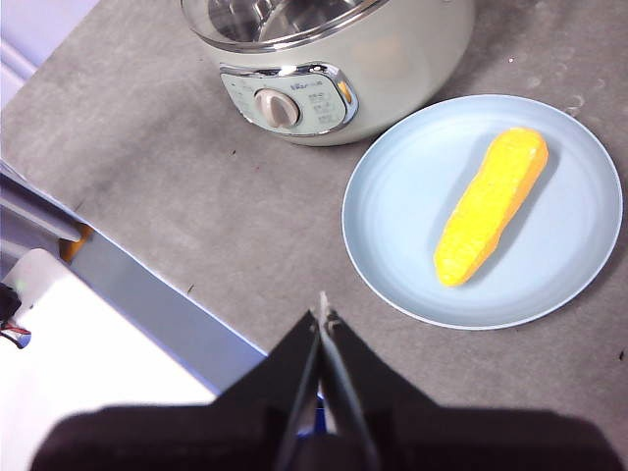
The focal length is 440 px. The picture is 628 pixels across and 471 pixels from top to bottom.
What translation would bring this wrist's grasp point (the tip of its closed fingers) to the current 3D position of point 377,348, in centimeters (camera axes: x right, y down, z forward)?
(4.2, 6.1, 20.0)

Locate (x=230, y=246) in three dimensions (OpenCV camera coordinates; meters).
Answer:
(-0.089, 0.012, 0.427)

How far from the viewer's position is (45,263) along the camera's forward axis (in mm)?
506

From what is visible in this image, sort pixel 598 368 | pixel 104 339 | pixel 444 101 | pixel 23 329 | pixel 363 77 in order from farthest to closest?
pixel 23 329
pixel 104 339
pixel 444 101
pixel 363 77
pixel 598 368

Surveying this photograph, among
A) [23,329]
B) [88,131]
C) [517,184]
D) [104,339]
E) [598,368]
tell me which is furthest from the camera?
[88,131]

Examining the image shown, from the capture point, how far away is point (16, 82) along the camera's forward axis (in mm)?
1265

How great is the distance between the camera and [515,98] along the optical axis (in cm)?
35.9

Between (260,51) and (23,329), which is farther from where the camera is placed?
(23,329)

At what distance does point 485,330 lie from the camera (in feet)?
1.026

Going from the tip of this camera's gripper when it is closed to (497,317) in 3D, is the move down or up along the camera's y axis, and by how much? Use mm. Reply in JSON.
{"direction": "down", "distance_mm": 31}

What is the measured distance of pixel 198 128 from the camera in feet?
1.715

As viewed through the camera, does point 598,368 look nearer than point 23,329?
Yes

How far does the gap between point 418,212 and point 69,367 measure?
36.1 centimetres

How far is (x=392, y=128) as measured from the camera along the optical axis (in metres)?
0.388

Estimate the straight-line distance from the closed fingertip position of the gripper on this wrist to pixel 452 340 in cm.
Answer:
21.2

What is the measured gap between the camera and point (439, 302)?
0.325 m

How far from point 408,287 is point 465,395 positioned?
0.276ft

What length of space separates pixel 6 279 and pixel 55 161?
0.168 meters

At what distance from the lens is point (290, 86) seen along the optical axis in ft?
1.120

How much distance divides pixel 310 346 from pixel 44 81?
78.6 centimetres

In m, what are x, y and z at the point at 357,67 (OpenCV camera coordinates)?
(0.027, -0.126, 0.334)

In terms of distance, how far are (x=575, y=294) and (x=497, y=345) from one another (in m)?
0.060

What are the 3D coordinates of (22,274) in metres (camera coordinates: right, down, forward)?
(-0.343, 0.046, 0.509)

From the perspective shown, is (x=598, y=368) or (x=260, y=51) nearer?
(x=598, y=368)

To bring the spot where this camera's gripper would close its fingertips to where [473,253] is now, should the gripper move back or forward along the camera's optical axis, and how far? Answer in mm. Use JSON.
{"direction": "forward", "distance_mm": 171}

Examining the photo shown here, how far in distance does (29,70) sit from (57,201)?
3.244ft

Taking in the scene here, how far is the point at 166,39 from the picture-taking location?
633 millimetres
